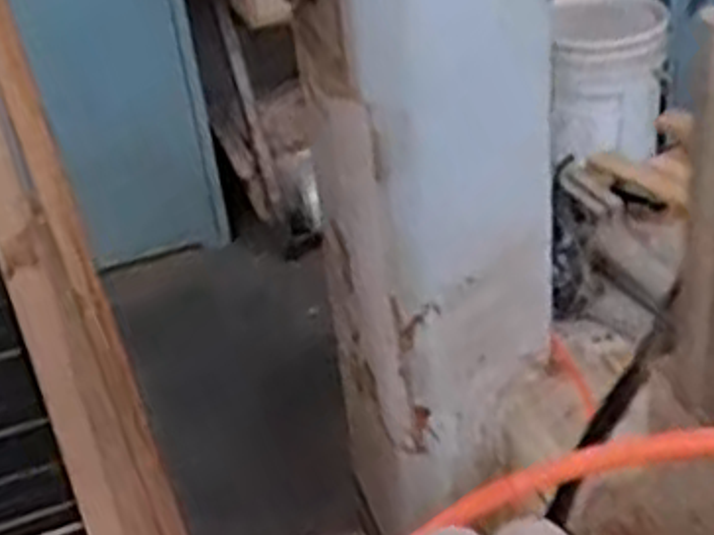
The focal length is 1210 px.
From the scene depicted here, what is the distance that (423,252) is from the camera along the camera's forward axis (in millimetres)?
893

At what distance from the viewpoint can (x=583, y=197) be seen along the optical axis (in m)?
1.049

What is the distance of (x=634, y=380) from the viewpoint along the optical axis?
0.410m

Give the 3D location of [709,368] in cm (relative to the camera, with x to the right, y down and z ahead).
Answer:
(10.3, 3.0, 34.9)

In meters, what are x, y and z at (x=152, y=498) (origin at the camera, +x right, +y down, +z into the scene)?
(-0.115, 0.130, 0.678)

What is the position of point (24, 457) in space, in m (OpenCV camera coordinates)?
(-0.179, 0.103, 0.654)

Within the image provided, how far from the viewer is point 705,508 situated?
1.218 ft

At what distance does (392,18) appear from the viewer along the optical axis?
785 millimetres

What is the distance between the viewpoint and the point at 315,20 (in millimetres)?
910

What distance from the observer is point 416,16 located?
2.569ft

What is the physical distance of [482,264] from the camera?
2.986 ft

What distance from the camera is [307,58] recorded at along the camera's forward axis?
98.0 centimetres
